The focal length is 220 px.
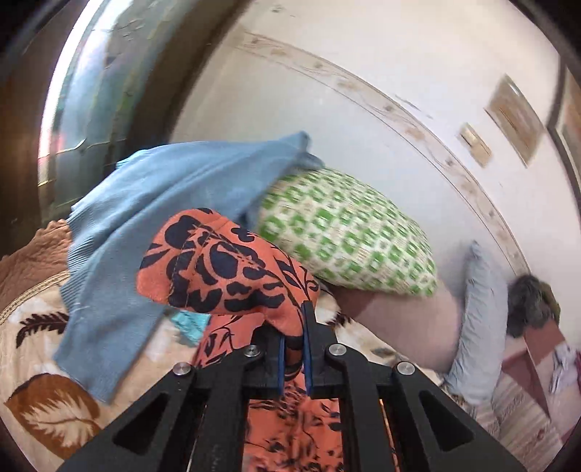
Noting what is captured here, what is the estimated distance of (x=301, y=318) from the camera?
3.85 inches

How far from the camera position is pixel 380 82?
1.949ft

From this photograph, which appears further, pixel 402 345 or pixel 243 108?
pixel 243 108

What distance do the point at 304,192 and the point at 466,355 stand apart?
732mm

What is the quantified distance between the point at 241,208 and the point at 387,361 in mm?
511

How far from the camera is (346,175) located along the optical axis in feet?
2.46

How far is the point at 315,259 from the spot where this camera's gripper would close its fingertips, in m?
0.32

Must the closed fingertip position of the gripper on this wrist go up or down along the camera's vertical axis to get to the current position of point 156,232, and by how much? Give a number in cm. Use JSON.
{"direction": "up", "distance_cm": 5.9}

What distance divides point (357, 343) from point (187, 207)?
1.533ft

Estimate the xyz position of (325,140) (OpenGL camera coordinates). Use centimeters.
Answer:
(12.8, 39.6, -73.2)

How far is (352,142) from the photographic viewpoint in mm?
712

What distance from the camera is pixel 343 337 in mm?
477

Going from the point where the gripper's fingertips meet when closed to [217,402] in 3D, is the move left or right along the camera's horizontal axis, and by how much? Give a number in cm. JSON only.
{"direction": "left", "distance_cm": 2.1}

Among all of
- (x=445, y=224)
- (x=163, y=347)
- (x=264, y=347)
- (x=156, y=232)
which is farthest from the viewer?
(x=445, y=224)

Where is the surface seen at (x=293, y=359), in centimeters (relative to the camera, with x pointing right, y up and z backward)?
(0.2, -5.1, -9.5)

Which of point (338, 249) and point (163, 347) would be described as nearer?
point (163, 347)

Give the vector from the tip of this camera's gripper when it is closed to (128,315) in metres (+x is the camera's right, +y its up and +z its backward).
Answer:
(-0.211, -0.052, -0.095)

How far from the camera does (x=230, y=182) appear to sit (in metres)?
0.36

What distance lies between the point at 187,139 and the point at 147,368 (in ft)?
3.21

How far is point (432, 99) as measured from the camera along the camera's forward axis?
561mm

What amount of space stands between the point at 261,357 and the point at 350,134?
80.6 cm

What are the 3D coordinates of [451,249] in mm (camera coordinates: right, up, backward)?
(673, 1, -745)

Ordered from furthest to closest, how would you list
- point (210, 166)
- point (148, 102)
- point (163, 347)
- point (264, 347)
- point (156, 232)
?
point (148, 102)
point (210, 166)
point (156, 232)
point (163, 347)
point (264, 347)

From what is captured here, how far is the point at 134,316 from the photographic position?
23.3cm

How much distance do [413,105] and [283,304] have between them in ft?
2.87

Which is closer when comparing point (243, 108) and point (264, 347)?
point (264, 347)

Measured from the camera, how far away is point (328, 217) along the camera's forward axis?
1.516 ft
